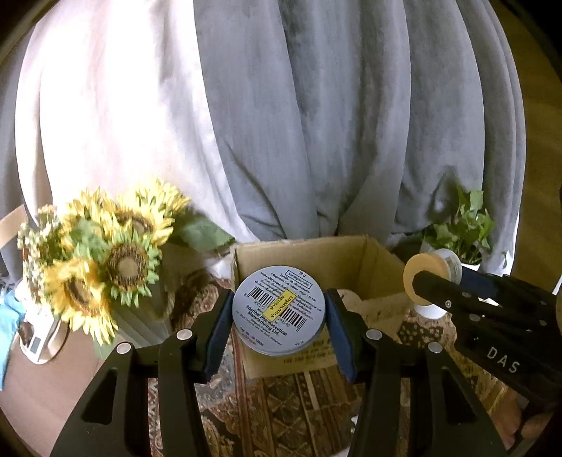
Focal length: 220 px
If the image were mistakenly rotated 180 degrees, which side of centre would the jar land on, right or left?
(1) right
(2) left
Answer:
(2)
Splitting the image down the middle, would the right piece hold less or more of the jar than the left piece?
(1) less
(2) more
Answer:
(2)
